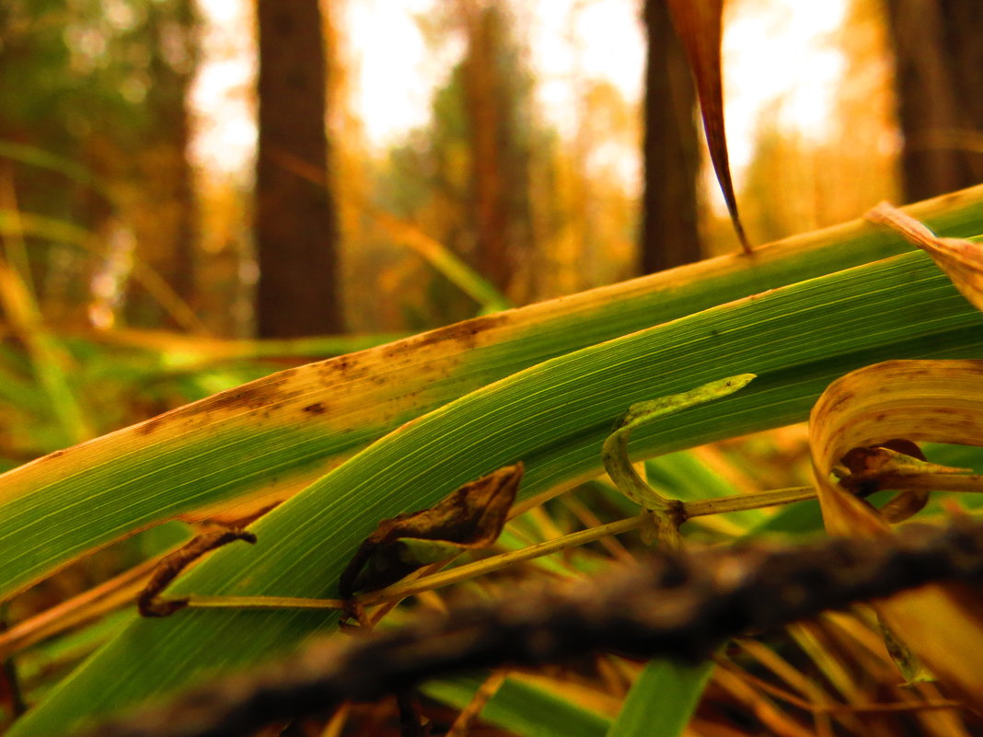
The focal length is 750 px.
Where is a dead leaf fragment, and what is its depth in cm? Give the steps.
Position in the image: (433, 533)
Opposite edges: (338, 586), (521, 479)
Span in the image = √((521 - 338)² + (586 - 479)²) = 212 px
Physical span ≈ 2.4 cm
Depth = focal length × physical span / span in the image = 750 × 2.4 / 212 = 8.5 cm
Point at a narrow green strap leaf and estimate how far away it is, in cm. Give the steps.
Position in the image: (648, 417)
Opposite edges: (615, 483), (740, 374)
Span in the image = √((740 - 615)² + (483 - 374)²) = 166 px
Physical span ≈ 1.9 cm
Depth = focal length × physical span / span in the image = 750 × 1.9 / 166 = 8.6 cm
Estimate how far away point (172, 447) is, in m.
0.094
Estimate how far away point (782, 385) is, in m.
0.096
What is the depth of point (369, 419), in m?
0.103
